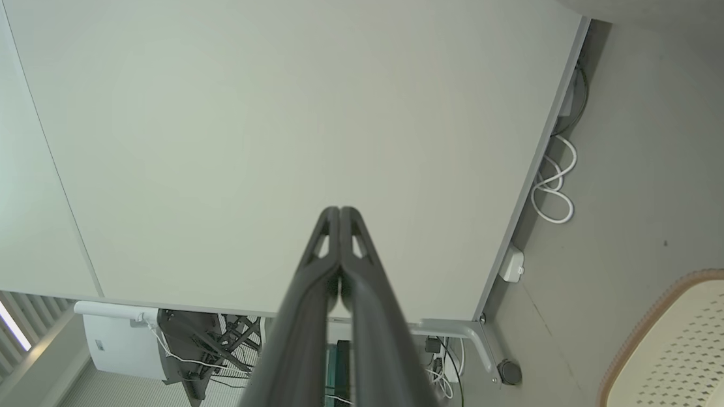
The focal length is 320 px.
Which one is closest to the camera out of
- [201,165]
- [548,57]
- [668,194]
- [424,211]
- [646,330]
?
[646,330]

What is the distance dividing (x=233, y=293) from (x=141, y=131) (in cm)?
52.5

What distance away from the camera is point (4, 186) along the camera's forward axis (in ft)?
2.476

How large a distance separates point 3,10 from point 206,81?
431 millimetres

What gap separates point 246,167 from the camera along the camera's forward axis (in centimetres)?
75.3

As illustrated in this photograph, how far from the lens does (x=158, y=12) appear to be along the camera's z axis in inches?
22.93

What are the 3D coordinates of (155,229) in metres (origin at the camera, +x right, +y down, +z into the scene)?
(-0.563, 0.070, 0.833)

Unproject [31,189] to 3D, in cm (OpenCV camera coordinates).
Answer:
(-87.1, -3.7, 76.1)

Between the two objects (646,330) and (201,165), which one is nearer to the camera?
(646,330)

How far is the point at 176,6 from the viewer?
1.902 ft

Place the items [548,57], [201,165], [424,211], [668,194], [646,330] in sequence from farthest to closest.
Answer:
[424,211] > [201,165] > [548,57] > [668,194] > [646,330]

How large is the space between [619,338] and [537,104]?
1.593 ft

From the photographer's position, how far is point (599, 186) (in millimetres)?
671

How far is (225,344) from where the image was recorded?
4.364ft

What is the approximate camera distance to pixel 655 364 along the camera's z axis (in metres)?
0.407

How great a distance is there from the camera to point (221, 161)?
74.4cm

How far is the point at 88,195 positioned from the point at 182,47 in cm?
48.3

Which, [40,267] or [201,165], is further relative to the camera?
[40,267]

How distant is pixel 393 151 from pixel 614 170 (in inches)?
17.28

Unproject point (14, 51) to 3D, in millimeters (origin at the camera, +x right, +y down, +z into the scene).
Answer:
(-742, -325, 597)

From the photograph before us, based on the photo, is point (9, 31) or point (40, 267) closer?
point (9, 31)

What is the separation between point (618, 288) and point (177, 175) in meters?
0.971

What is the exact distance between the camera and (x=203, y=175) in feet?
2.493
